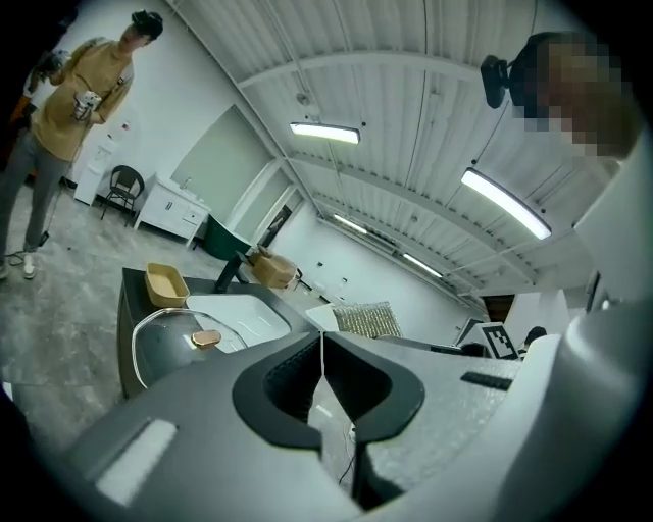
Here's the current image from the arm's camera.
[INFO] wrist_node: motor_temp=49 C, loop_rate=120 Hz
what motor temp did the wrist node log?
The logged motor temp is 49 C.
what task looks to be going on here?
Unclear, maybe tabletop object handling
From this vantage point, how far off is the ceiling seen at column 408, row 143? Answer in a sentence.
The camera sees the ceiling seen at column 408, row 143 at a depth of 1.52 m.
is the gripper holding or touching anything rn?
Nothing visible between the jaws
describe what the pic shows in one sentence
A fisheye wrist-camera view of a bright room with a corrugated white ceiling and strip lights, a table with a tan bin and a clear round container, black gripper jaws in front, and a person in a tan top standing at left.
